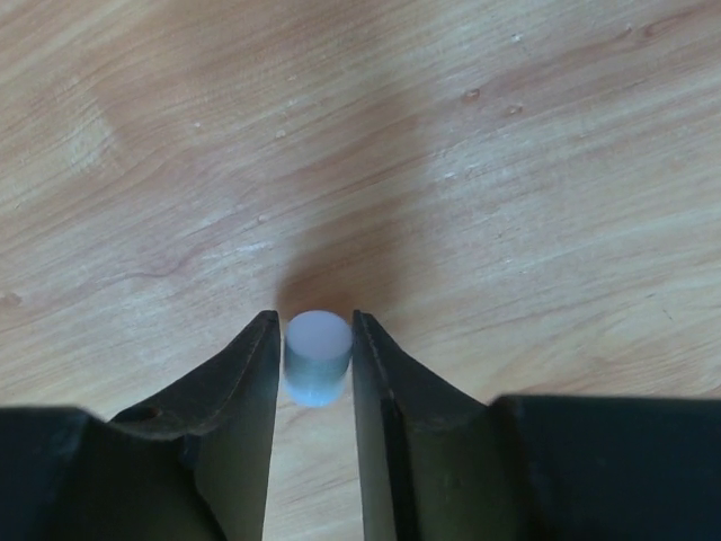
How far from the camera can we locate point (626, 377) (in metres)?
0.16

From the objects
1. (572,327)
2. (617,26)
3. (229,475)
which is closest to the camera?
(229,475)

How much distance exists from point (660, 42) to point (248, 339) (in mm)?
125

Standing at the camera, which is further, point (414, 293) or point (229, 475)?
point (414, 293)

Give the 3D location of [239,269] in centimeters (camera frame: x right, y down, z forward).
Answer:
(-3.8, 0.0, 15.0)

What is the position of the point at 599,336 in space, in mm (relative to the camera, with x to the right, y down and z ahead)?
(71, 20, 152)

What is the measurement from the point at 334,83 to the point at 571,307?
0.10m

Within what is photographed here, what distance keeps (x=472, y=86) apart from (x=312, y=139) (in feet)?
0.15

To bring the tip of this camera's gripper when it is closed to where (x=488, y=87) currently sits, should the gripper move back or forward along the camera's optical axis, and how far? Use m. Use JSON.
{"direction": "back", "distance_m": 0.018}

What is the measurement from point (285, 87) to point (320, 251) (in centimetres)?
4.8

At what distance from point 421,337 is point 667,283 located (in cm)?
7.1

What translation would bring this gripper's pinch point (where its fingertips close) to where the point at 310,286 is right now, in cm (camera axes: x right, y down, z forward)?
(0.4, -1.2, 0.2)

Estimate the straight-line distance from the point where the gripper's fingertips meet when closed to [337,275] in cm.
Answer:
2.0

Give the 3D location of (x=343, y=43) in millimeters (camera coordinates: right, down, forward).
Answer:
(-5, -60, 128)

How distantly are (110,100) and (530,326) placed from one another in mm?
142

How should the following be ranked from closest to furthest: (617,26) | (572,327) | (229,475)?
(229,475) → (617,26) → (572,327)

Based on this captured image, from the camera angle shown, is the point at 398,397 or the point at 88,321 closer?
the point at 398,397

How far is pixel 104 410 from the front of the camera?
170 millimetres

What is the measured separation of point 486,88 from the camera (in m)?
0.13

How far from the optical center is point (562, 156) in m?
0.14

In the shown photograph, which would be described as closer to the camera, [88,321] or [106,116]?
[106,116]

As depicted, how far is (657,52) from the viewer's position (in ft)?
0.41

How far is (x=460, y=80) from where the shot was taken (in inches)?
5.11

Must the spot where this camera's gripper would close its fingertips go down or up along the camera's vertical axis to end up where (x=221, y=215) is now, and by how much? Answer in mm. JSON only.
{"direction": "up", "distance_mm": 34}

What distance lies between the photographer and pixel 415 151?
0.14 metres

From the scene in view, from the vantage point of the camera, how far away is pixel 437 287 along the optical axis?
5.87 inches

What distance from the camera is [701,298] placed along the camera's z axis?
5.79 inches
